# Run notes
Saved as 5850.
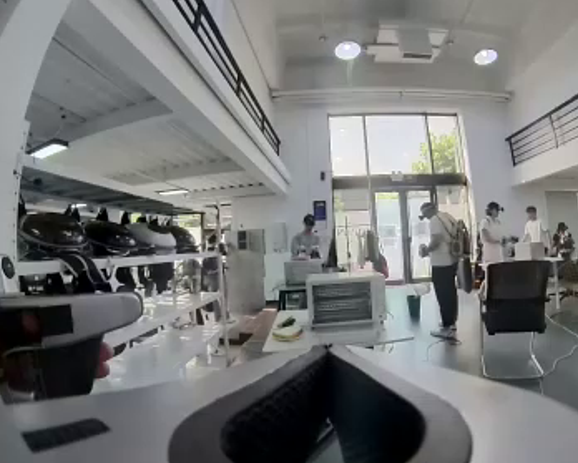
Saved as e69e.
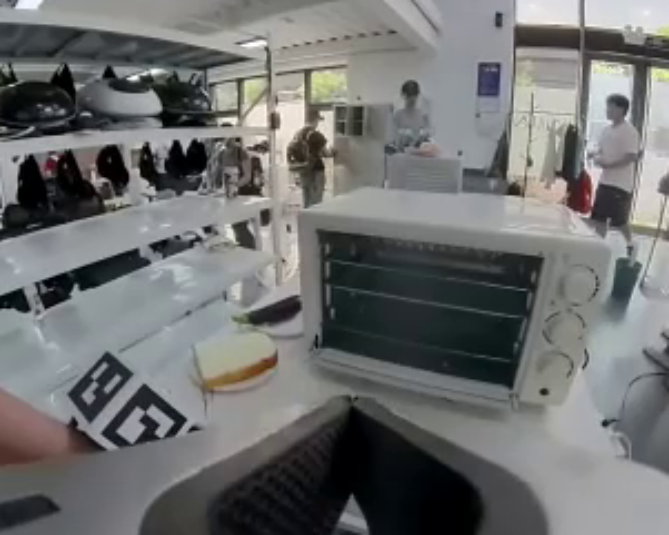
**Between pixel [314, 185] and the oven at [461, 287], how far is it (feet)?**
About 13.7 feet.

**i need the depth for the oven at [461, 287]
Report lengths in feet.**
Around 1.5 feet.

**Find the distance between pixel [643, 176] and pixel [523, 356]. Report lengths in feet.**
Around 16.6 feet.

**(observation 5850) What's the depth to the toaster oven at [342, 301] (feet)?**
Estimated at 4.3 feet.

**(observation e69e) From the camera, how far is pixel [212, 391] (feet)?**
1.7 feet.

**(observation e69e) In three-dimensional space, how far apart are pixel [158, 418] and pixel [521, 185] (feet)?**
Looks like 15.6 feet.

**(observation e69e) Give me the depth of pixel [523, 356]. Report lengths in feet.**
1.4 feet.

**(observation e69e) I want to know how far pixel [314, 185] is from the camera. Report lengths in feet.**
The depth is 14.6 feet.

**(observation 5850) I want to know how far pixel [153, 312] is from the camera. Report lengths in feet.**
5.9 feet.

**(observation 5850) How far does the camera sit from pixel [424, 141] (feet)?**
Its depth is about 18.5 feet.

